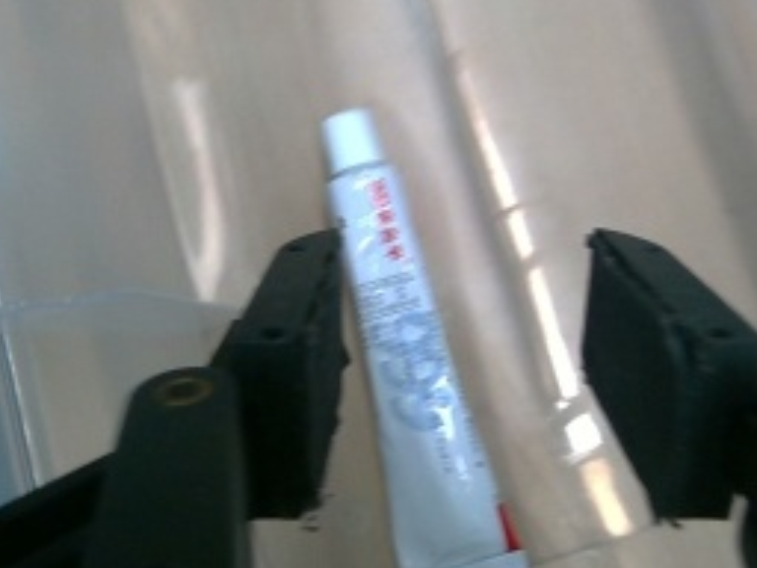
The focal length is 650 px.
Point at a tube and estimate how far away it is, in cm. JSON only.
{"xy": [418, 374], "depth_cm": 15.5}
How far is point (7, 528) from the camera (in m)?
0.06
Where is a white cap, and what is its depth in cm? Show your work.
Location: (353, 134)
Edges: (327, 146), (375, 131)
Size in pixels = sqrt((375 - 327)^2 + (146 - 131)^2) = 50 px
Actual size: about 1.4 cm
Depth = focal length * actual size / size in pixels = 650 * 1.4 / 50 = 18.2 cm
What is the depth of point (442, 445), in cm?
14.7
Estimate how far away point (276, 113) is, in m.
0.20
